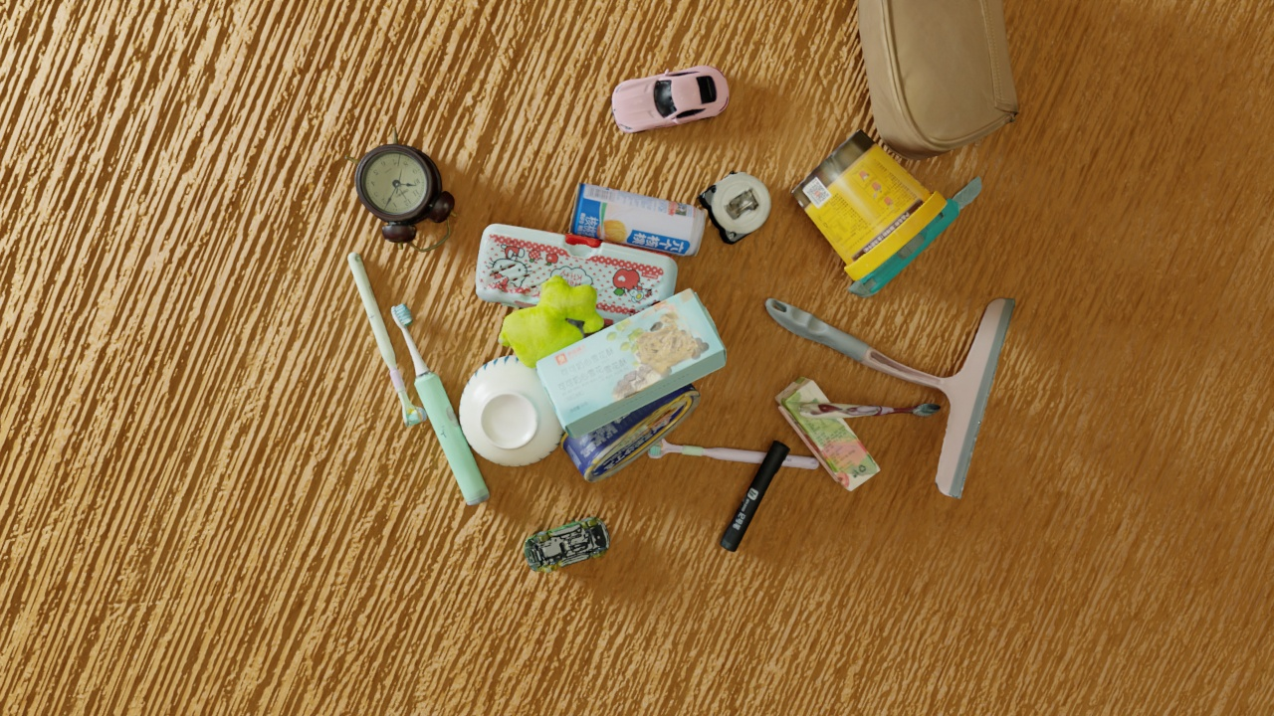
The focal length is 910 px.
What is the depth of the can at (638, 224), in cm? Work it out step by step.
Edge pixels: (574, 207), (702, 234)
Actual size across the line of sight ≈ 13.5 cm
Size in the image = √((702 − 574)² + (234 − 207)²) = 131 px
Distance from the camera = focal length × actual size ÷ size in the image = 910 × 13.5 ÷ 131 = 93.8 cm
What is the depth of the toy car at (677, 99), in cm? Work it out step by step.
Edge pixels: (611, 110), (729, 87)
Actual size across the line of sight ≈ 12.4 cm
Size in the image = √((729 − 611)² + (110 − 87)²) = 120 px
Distance from the camera = focal length × actual size ÷ size in the image = 910 × 12.4 ÷ 120 = 94.0 cm
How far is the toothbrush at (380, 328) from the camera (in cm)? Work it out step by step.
Edge pixels: (356, 252), (417, 425)
Actual size across the line of sight ≈ 19.0 cm
Size in the image = √((417 − 356)² + (425 − 252)²) = 183 px
Distance from the camera = focal length × actual size ÷ size in the image = 910 × 19.0 ÷ 183 = 94.5 cm
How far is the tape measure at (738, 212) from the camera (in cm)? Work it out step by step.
Edge pixels: (712, 223), (767, 188)
Actual size across the line of sight ≈ 6.9 cm
Size in the image = √((767 − 712)² + (223 − 188)²) = 65 px
Distance from the camera = focal length × actual size ÷ size in the image = 910 × 6.9 ÷ 65 = 96.6 cm
